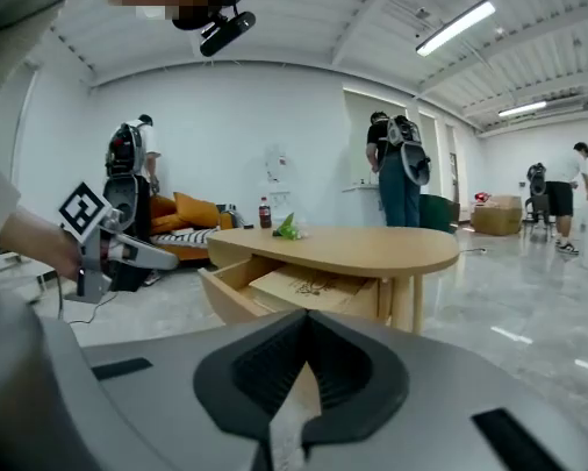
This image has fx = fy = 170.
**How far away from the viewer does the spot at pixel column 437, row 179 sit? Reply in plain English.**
Looks like 3.08 meters.

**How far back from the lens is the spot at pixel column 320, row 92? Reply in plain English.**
The camera is 2.16 meters from the spot at pixel column 320, row 92.

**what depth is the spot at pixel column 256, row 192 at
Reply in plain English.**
I'd estimate 2.20 meters.

